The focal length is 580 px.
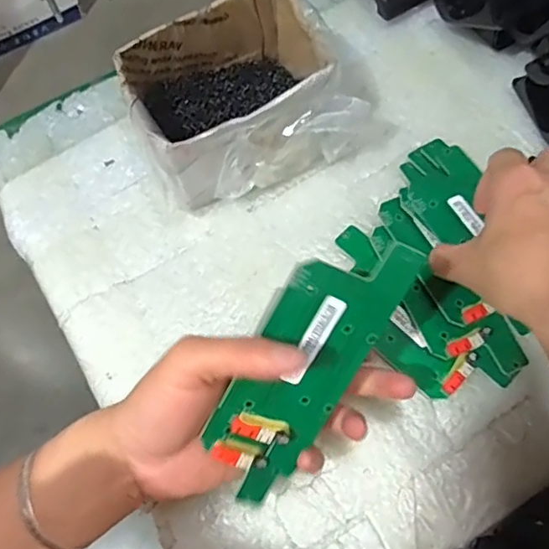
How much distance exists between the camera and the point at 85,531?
291 millimetres

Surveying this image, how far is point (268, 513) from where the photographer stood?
1.090ft

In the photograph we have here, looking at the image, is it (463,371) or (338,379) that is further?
(463,371)

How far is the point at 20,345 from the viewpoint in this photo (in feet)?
4.206

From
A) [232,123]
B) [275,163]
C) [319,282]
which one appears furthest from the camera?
[275,163]

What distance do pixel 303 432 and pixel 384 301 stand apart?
82 mm

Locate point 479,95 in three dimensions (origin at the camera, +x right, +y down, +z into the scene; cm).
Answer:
(15.0, -13.2, 42.9)

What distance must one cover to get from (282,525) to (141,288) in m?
0.172

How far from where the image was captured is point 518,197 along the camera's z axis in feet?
0.949

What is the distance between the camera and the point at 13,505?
28.2 cm

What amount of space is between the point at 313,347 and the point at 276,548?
129 mm

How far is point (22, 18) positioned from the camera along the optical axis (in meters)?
1.449

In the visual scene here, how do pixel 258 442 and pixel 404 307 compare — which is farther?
pixel 404 307

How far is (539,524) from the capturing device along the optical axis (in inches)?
12.47

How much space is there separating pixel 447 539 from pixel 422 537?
0.014m

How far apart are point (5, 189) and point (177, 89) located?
0.472 feet

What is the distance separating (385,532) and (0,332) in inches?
45.38

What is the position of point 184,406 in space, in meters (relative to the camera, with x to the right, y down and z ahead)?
(-0.042, 0.061, 0.269)

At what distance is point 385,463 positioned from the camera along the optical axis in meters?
0.339

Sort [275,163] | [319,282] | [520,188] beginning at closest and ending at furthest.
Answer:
[319,282] → [520,188] → [275,163]

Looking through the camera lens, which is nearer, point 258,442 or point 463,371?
point 258,442

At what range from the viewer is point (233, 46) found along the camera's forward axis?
16.01 inches

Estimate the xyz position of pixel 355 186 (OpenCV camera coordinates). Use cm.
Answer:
(5.7, -6.2, 41.0)
